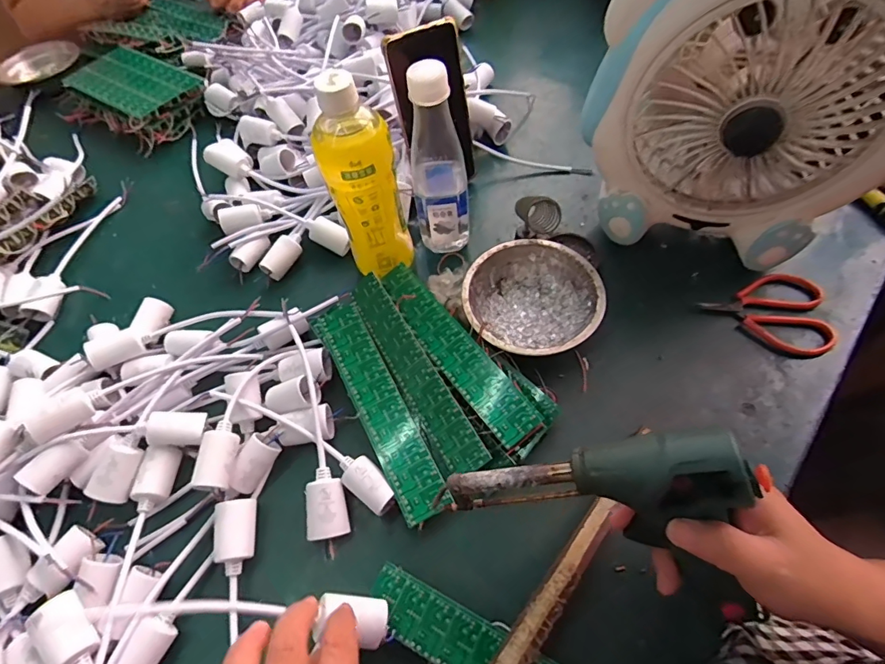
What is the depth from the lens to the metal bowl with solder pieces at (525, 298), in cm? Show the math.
Opposite edges: (461, 297), (606, 297)
Real span parallel to the image plane ≈ 14.0 cm
Apparent span = 606 - 461 = 145 px
Focal length ≈ 460 px
Depth = focal length * real span / apparent span = 460 * 14.0 / 145 = 44.4 cm
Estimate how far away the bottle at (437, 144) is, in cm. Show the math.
Opposite edges: (429, 58), (446, 253)
Real span parallel to the image plane ≈ 18.8 cm
Apparent span = sqrt((446 - 429)^2 + (253 - 58)^2) = 196 px
Depth = focal length * real span / apparent span = 460 * 18.8 / 196 = 44.1 cm
